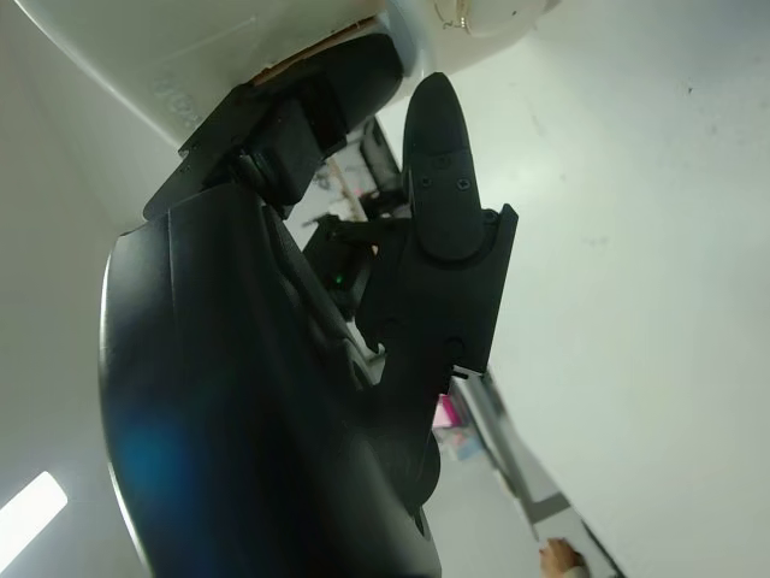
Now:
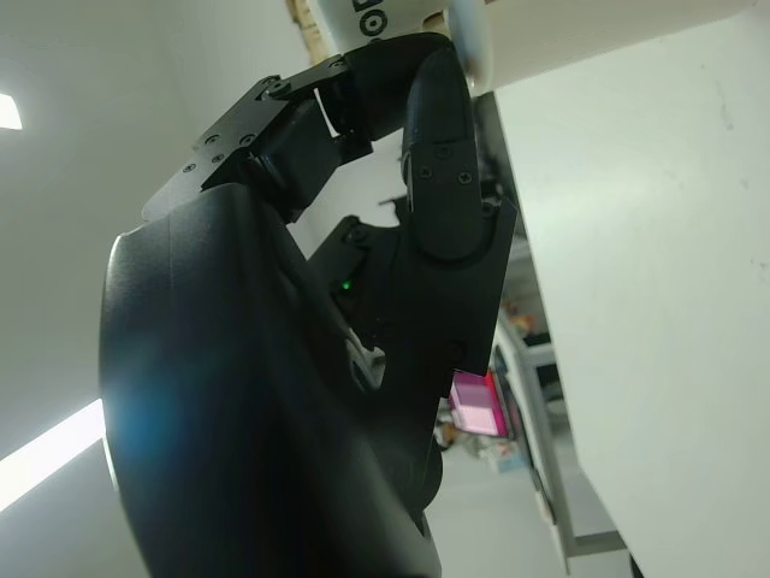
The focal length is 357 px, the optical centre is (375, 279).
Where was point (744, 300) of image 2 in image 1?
[559, 339]
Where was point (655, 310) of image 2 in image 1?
[511, 347]
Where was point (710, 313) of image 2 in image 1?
[544, 349]
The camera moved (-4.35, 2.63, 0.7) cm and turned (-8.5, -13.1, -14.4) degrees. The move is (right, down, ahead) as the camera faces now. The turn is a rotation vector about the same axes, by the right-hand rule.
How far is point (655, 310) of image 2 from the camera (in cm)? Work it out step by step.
Match in image 1: (511, 347)
Lens distortion: small
Without the rotation = (511, 347) rotated by (8.5, 13.1, 14.4) degrees = (592, 343)
Parallax in x = 592 - 655 = -63 px
Pixels from centre = 592 - 375 = 217 px
Depth = (focal length · move right - pixels from centre · move ahead) / parallax = (357 · (-4.35) - 217 · 0.7) / (-63) = (-1552.95 - 151.9) / (-63) = -1704.85 / (-63) = 27.1 cm
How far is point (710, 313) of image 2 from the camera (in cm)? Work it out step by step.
Match in image 1: (544, 349)
Lens distortion: small
Without the rotation = (544, 349) rotated by (8.5, 13.1, 14.4) degrees = (630, 357)
Parallax in x = 630 - 710 = -80 px
Pixels from centre = 630 - 375 = 255 px
Depth = (focal length · move right - pixels from centre · move ahead) / parallax = (357 · (-4.35) - 255 · 0.7) / (-80) = (-1552.95 - 178.5) / (-80) = -1731.45 / (-80) = 21.6 cm
